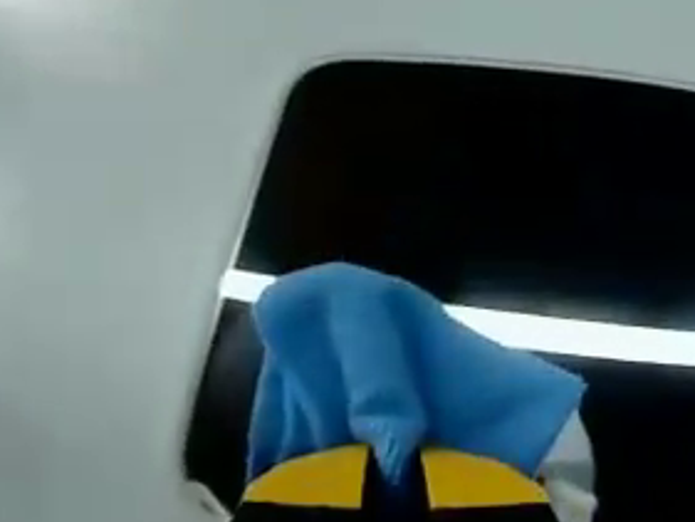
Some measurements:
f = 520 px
Query: What's the distance from my viewpoint to the spot at (181, 124)? (Unit: mm) Just the number.
Result: 199
Query: What distance separates the spot at (174, 139) from the camera? (Unit: mm) Just the number.
Result: 198
Query: Is it more than 100 millimetres from the camera to the spot at (617, 21)? (Y/N)
Result: Y
Query: i need the depth for the spot at (55, 137)
(Unit: mm) Just the number.
Result: 226
Query: Any idea how far the spot at (174, 139) is from the spot at (181, 124)? (Unit: mm) Just the number.
Result: 7
Query: In this image, which is closer: the spot at (28, 392) or the spot at (189, 399)?
Result: spot at (189, 399)
Query: I'm wondering how far the spot at (617, 21) is from the spot at (55, 137). (Unit: mm) Just the number.
Result: 255
Query: Has the spot at (139, 228) got more than 420 millimetres of space between it and the camera? (Y/N)
Result: N
